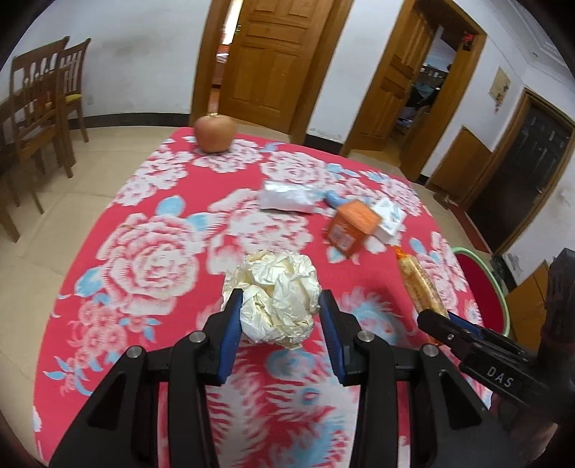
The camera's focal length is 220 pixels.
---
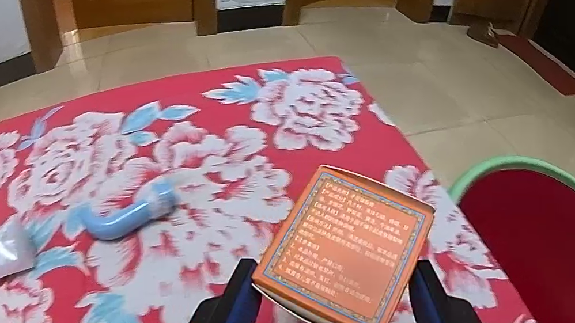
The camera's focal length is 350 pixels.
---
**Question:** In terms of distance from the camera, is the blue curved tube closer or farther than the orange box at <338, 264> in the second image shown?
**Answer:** Farther.

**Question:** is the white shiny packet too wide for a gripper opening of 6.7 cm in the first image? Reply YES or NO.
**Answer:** NO.

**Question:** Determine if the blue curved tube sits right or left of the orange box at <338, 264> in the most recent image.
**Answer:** Left.

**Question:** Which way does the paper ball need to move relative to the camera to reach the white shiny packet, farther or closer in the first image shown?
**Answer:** Farther.

